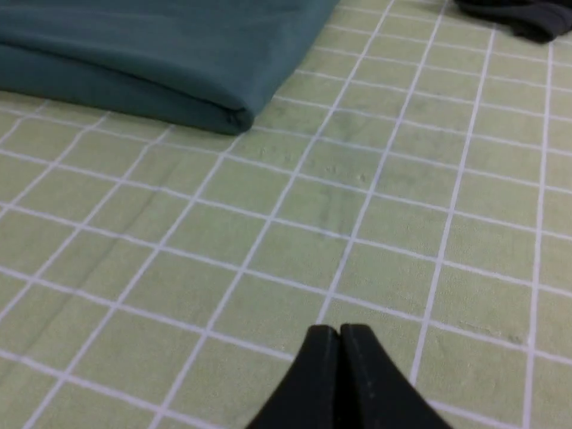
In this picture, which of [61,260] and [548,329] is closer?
[548,329]

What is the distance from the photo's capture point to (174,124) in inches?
15.21

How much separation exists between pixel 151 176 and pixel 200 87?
64 millimetres

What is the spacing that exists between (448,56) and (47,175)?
0.309 meters

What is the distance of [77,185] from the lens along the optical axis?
0.350m

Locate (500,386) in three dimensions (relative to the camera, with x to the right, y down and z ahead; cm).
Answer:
(9.5, 7.6, 23.3)

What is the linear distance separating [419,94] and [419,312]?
194 millimetres

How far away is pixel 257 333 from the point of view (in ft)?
0.846

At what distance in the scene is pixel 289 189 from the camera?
12.98 inches

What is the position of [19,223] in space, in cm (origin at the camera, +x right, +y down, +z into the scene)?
(-15.5, 0.5, 32.9)

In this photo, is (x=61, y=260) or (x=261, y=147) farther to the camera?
(x=261, y=147)

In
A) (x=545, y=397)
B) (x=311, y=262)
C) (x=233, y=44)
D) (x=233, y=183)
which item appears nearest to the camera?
(x=545, y=397)

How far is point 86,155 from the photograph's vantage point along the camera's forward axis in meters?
0.372

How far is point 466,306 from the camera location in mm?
263

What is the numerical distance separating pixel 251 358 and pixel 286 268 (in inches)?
2.20

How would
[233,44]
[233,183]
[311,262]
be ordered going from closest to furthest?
[311,262] < [233,183] < [233,44]

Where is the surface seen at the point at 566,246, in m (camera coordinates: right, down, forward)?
(0.154, 0.017, 0.288)

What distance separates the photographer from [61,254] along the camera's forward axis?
1.006 ft

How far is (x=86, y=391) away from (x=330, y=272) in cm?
12.7

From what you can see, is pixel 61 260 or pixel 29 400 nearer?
pixel 29 400

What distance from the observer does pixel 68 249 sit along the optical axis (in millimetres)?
308

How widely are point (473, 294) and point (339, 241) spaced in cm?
7.7

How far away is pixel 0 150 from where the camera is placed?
38.3cm
